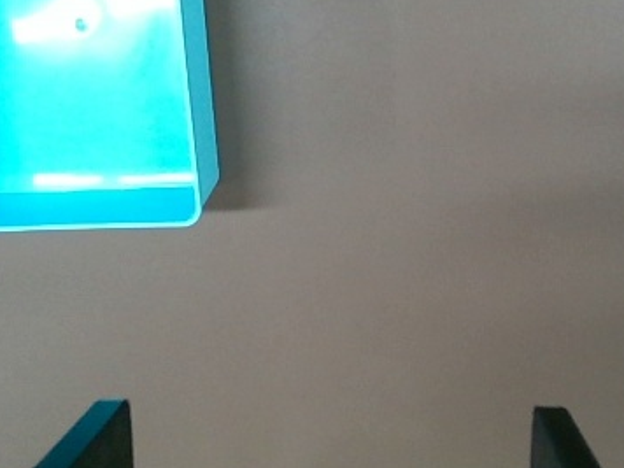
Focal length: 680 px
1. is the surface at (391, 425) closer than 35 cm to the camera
no
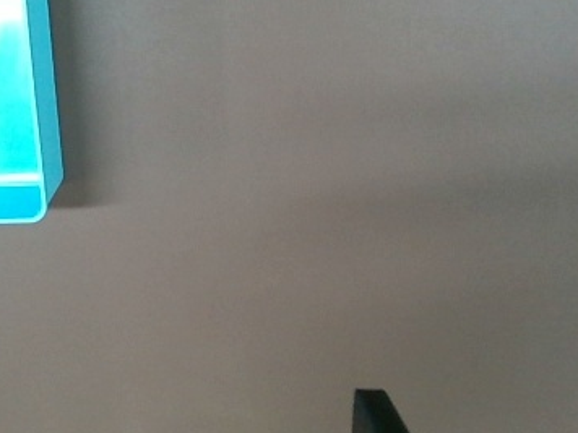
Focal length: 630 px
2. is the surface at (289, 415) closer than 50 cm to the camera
no
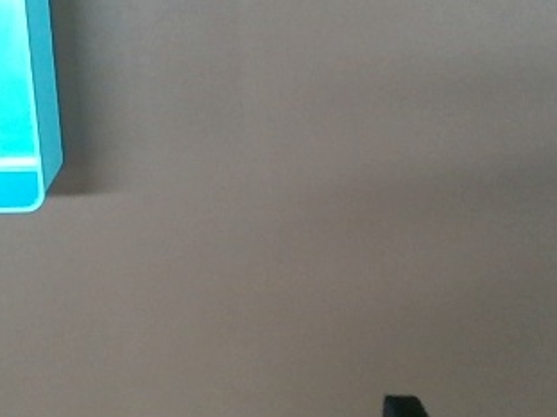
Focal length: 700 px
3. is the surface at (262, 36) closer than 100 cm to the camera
yes
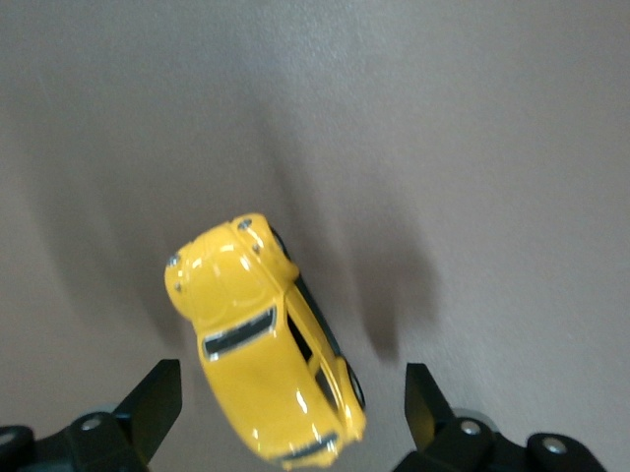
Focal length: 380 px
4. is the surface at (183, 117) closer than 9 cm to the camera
no
